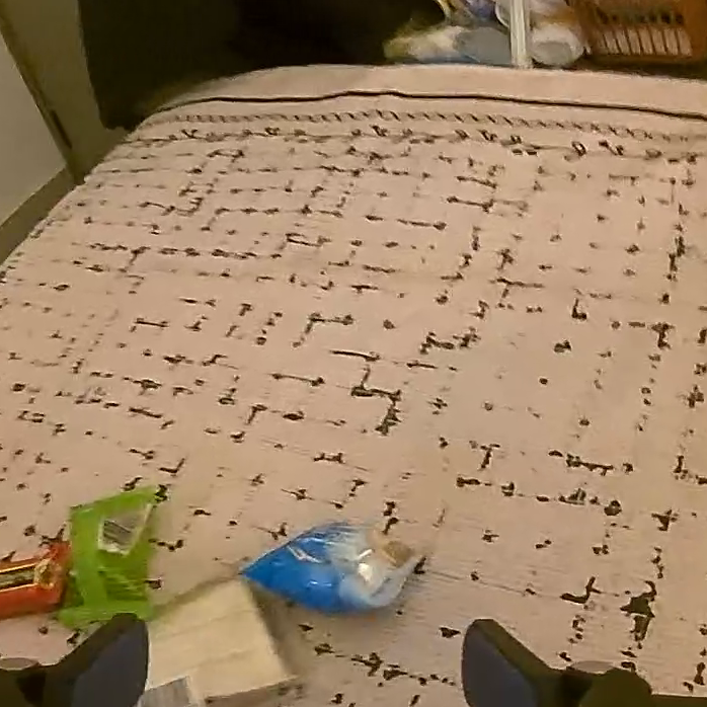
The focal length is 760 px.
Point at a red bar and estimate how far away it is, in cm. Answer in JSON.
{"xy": [10, 582], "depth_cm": 30.9}
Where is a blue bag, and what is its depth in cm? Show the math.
Location: (334, 575)
Endpoints: (274, 547), (402, 590)
Size in pixels = √((402 − 274)² + (590 − 547)²) = 135 px
True size ≈ 4.8 cm
Distance = focal length × true size / size in pixels = 760 × 4.8 / 135 = 27.0 cm
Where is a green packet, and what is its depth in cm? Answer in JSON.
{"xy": [111, 555], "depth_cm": 29.7}
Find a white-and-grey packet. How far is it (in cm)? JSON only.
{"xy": [208, 656], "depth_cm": 24.9}
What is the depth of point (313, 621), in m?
0.269
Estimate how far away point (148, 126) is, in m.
0.576
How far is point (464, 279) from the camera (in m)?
0.359
